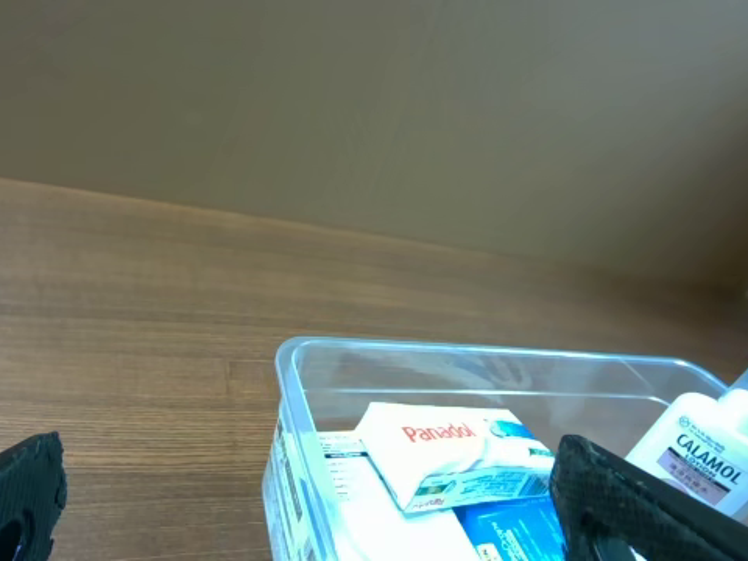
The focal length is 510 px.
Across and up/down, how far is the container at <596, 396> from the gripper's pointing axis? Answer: 20.3 centimetres to the right, 15.9 centimetres down
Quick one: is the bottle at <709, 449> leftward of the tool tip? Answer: no
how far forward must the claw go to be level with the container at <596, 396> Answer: approx. 21.5 centimetres
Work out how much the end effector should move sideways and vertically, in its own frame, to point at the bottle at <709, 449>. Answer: 23.1 centimetres to the right, 14.2 centimetres down
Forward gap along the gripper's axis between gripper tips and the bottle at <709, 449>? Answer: approx. 14.6 centimetres
